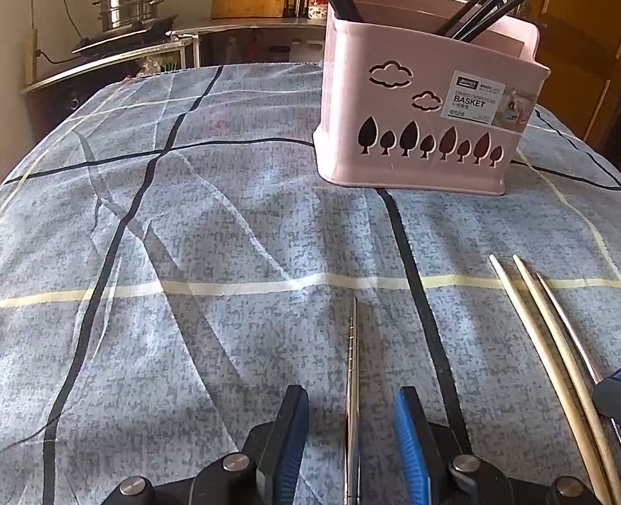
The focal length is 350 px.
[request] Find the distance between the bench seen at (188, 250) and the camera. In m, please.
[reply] 0.176
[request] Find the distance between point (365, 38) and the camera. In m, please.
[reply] 0.168
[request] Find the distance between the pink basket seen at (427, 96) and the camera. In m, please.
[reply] 0.194
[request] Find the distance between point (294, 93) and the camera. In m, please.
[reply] 0.365
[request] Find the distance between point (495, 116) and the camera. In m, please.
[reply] 0.201
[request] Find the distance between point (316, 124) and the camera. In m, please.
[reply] 0.304
